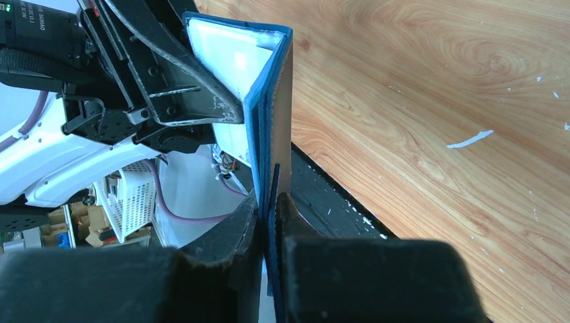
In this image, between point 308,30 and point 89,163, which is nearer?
point 308,30

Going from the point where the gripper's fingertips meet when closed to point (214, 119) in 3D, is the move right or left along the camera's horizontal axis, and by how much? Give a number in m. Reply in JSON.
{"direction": "left", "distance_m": 0.038}

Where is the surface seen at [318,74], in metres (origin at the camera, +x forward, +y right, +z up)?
(0.335, 0.042, 0.099)

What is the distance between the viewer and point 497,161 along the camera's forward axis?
0.688 feet

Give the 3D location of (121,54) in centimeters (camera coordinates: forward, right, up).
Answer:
(19.4, -10.9, 7.2)

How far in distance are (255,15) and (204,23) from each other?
11.30 inches

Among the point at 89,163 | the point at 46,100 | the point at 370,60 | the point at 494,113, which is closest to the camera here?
the point at 494,113

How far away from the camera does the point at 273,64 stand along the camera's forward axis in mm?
107

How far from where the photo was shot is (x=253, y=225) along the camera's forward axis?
0.098 metres

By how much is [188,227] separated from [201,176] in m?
0.167

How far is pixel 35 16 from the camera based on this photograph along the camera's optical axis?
0.706 feet

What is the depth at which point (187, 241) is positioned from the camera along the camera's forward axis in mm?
715

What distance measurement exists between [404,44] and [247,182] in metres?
0.305

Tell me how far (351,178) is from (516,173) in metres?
0.143

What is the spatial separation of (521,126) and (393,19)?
0.451ft

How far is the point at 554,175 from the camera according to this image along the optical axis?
0.187 m

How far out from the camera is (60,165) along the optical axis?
1.182 feet

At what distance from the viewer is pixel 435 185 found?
245 mm

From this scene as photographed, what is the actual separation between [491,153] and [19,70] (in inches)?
14.43

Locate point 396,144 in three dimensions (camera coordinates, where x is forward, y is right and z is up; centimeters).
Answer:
(27.0, 10.7, 1.5)

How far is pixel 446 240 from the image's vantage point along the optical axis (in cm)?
24.3

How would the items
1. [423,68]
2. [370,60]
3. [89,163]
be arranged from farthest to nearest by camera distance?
[89,163]
[370,60]
[423,68]

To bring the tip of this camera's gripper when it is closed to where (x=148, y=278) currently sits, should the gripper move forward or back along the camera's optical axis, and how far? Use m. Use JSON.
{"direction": "back", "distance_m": 0.115}

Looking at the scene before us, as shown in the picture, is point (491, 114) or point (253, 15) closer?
point (491, 114)

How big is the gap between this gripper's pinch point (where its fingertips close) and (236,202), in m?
0.366

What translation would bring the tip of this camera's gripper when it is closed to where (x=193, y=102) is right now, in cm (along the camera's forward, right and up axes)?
(4.4, -5.3, 5.6)
